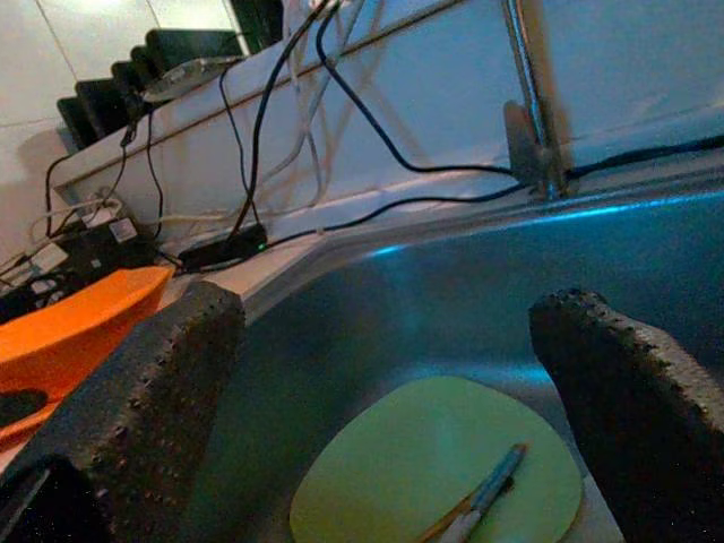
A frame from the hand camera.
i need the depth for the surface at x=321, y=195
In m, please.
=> Seen from the camera, the surface at x=321, y=195 lies at a depth of 0.596m.
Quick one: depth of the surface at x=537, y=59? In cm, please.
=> In camera coordinates, the surface at x=537, y=59 has a depth of 41.1cm.
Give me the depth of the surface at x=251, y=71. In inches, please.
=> From the viewpoint of this photo, the surface at x=251, y=71 is 21.0in away.
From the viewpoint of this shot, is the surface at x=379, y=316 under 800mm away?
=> Yes
